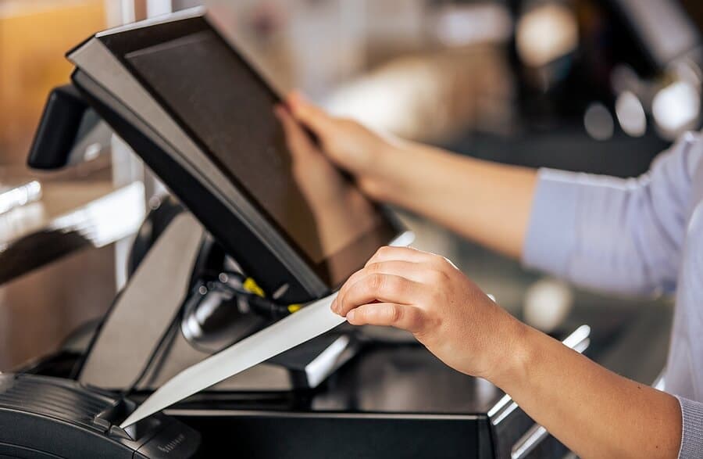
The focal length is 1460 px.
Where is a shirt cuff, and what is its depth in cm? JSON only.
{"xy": [552, 222], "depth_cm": 170.4}
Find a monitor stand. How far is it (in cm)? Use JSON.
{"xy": [162, 340], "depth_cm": 137.2}
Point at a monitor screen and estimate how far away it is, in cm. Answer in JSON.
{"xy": [260, 149], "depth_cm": 142.3}
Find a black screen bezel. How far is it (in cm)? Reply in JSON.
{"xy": [201, 25], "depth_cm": 147.5}
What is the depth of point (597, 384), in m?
1.19
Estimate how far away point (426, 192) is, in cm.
173.1
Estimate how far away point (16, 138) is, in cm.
164.3
